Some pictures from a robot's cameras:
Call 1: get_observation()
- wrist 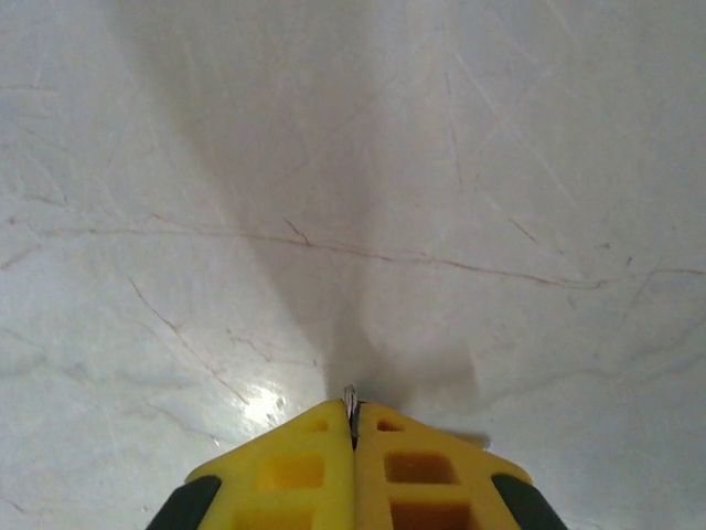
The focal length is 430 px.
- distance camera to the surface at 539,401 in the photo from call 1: 9.2 cm
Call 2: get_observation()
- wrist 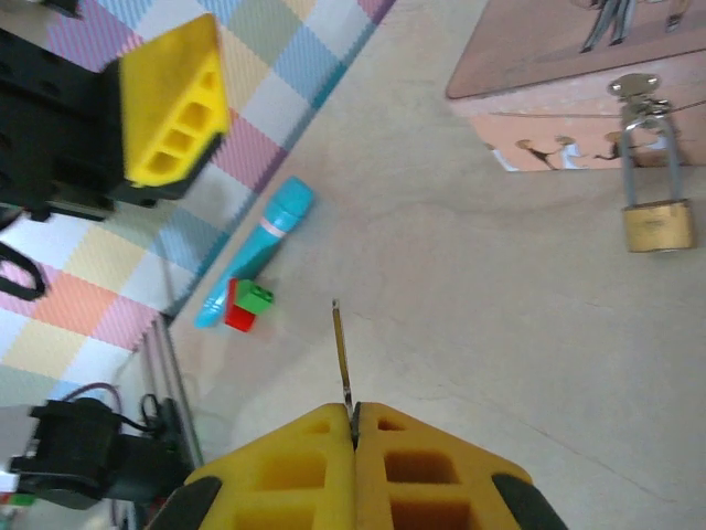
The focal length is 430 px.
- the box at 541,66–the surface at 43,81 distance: 25.0 cm
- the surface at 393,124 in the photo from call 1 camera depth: 8.8 cm
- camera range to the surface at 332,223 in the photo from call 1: 9.3 cm
